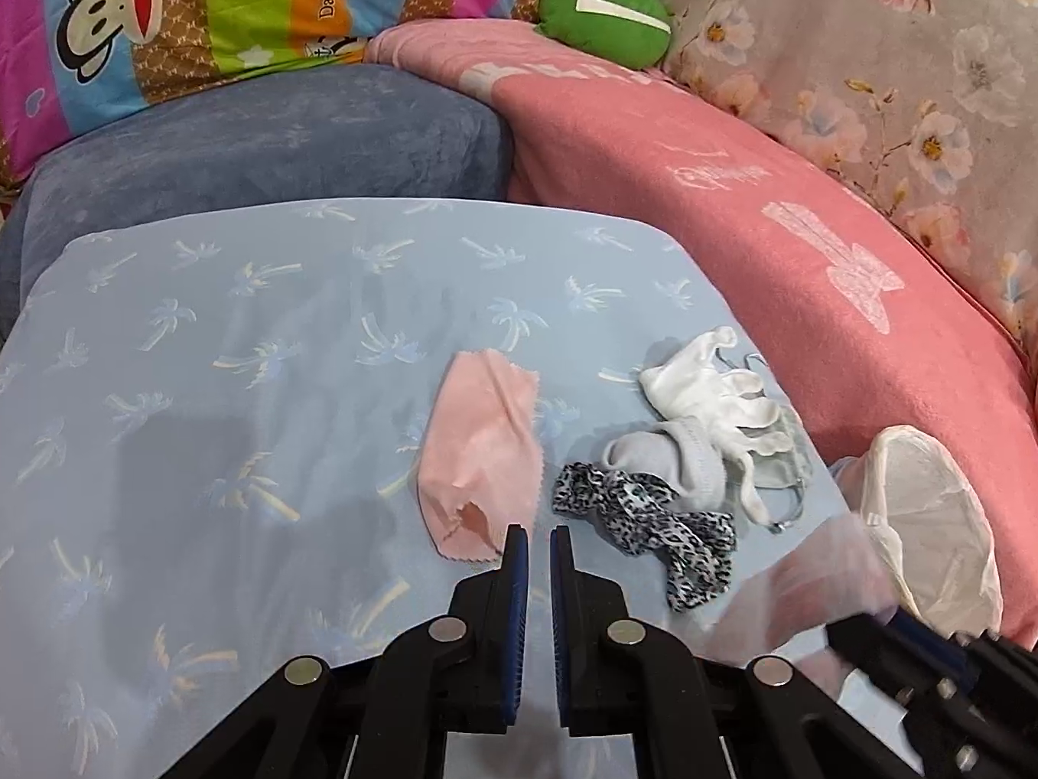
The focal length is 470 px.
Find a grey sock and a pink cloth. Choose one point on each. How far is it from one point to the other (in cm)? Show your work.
Grey sock: pixel (677, 458), depth ~ 23.4 cm
Pink cloth: pixel (483, 446), depth ~ 24.5 cm
Difference across the image ~ 10.0 cm
Depth difference = 24.5 - 23.4 = 1.1 cm
Total distance = sqrt(difference across the image**2 + depth difference**2) = sqrt(10.0**2 + 1.1**2) = 10.1 cm
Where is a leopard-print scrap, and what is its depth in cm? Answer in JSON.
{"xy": [654, 523], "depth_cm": 22.4}
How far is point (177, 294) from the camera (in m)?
0.26
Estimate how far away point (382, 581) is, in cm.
19.9
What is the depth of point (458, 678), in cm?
7.2
